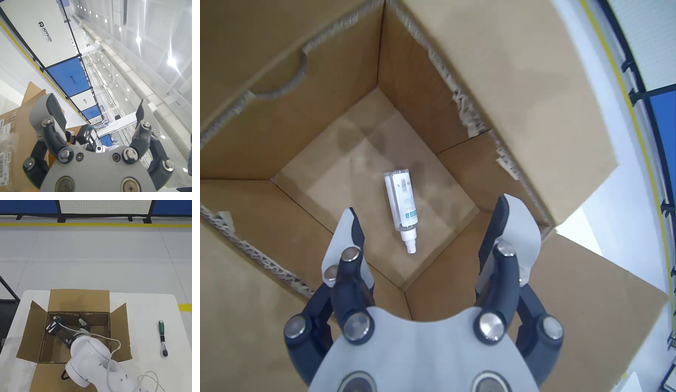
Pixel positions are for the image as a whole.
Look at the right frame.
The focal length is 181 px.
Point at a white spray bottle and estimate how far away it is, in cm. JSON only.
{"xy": [403, 208], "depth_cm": 28.0}
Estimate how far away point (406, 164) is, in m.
0.311
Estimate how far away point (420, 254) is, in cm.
33.6
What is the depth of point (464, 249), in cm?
31.0
